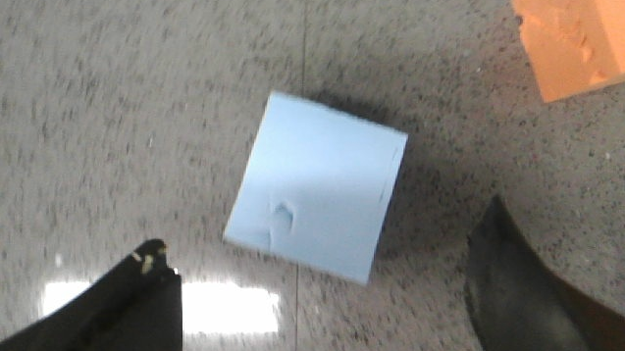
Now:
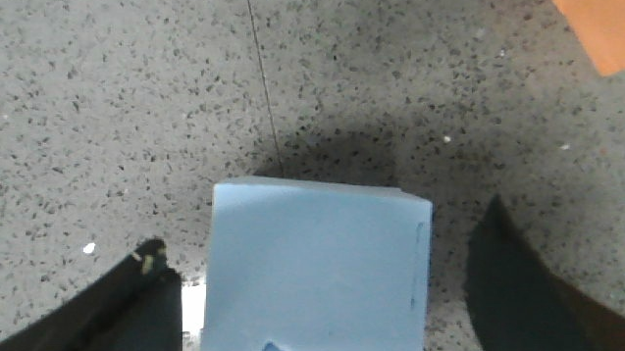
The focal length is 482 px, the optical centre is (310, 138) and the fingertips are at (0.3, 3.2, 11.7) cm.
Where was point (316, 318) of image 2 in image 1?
[317, 193]
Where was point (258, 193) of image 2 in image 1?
[295, 107]
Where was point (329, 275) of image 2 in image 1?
[331, 167]
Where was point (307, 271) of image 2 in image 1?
[318, 162]
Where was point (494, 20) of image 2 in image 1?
[477, 46]
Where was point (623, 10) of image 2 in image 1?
[564, 54]
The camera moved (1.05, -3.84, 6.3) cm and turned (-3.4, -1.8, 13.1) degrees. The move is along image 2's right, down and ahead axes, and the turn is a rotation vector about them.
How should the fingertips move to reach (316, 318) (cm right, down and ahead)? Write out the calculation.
Same point in image 1: (317, 193)
Lens distortion: small
With the camera's turn undone = (317, 193) rotated by (3.4, 1.8, -13.1) degrees = (341, 160)
Shift in y = 160 - 318 = -158 px
Pixels from centre = 160 - 138 = 22 px
Depth = (focal length · move down - pixels from centre · move ahead) / shift = (482 · (-3.84) - 22 · 6.3) / (-158) = (-1850.88 - 138.6) / (-158) = -1989.48 / (-158) = 12.6 cm
Right of the camera = (x - centre x) · depth / focal length = (316 - 310) · 12.6 / 482 = 0.2 cm
Down from the camera = (y - centre y) · depth / focal length = (318 - 138) · 12.6 / 482 = 4.7 cm
Offset = (right, down, depth) - fingertips = (0.2, 4.7, 12.6) - (0.3, 3.2, 11.7) = (-0.1, 1.5, 0.9) cm
Between the fingers? maybe
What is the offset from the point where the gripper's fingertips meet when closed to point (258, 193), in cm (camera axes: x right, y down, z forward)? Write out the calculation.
Same point in image 1: (295, 107)
Lens distortion: small
With the camera's turn undone = (295, 107) rotated by (3.4, 1.8, -13.1) degrees = (300, 81)
Shift in y = 81 - 193 = -112 px
Pixels from centre = 81 - 138 = -57 px
Depth = (focal length · move down - pixels from centre · move ahead) / shift = (482 · (-3.84) - (-57) · 6.3) / (-112) = (-1850.88 - (-359.1)) / (-112) = -1491.78 / (-112) = 13.3 cm
Right of the camera = (x - centre x) · depth / focal length = (258 - 310) · 13.3 / 482 = -1.4 cm
Down from the camera = (y - centre y) · depth / focal length = (193 - 138) · 13.3 / 482 = 1.5 cm
Offset = (right, down, depth) - fingertips = (-1.4, 1.5, 13.3) - (0.3, 3.2, 11.7) = (-1.7, -1.7, 1.6) cm
Between the fingers? no
